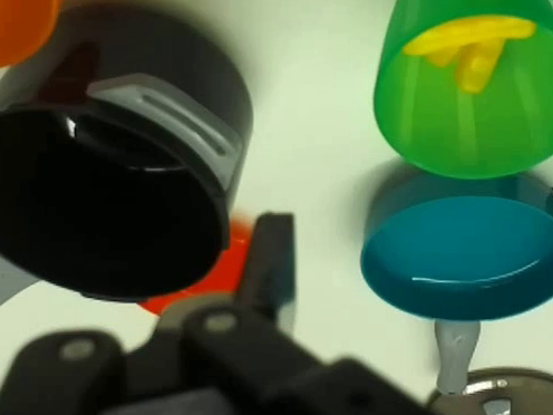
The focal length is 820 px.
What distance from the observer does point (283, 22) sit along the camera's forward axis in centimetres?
36.6

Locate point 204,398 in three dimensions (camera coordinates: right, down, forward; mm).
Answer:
(-9, 26, 115)

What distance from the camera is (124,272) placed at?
0.39 meters

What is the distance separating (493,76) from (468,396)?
0.30 metres

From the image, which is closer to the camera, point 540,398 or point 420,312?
point 420,312

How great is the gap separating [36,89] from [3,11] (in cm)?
3.2

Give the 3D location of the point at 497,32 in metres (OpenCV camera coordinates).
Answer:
(0.087, -0.069, 0.312)

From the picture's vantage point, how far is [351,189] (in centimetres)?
44.2

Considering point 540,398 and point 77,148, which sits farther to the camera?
point 540,398

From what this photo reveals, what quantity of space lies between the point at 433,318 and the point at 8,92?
27.3cm

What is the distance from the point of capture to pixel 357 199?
1.470 ft

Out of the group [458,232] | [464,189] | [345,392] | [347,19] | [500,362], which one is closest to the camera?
[345,392]

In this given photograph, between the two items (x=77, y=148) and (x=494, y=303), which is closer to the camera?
(x=77, y=148)

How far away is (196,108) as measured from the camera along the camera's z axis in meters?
0.30

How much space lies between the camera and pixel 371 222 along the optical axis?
43.3cm

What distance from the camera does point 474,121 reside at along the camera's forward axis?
0.33 meters

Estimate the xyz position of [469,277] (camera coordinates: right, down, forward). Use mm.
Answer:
(115, 41, 481)

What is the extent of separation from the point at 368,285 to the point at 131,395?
0.35 m

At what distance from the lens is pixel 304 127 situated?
412mm

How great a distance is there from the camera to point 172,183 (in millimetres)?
413

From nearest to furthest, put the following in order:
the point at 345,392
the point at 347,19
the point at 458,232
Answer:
the point at 345,392 < the point at 347,19 < the point at 458,232

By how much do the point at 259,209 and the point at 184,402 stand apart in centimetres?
34.6

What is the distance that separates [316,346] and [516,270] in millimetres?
155
